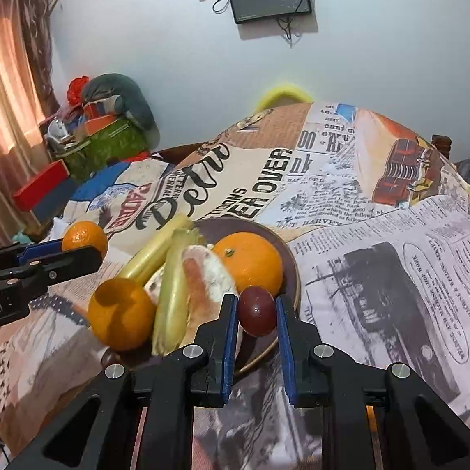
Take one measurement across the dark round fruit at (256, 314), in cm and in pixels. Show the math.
Actual size ≈ 2.5 cm
Opposite edges: (253, 285), (259, 337)
Size in the image = √((259 - 253)² + (337 - 285)²) = 52 px
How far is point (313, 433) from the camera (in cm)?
12.8
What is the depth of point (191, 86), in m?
1.297
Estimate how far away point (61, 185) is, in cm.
87.3
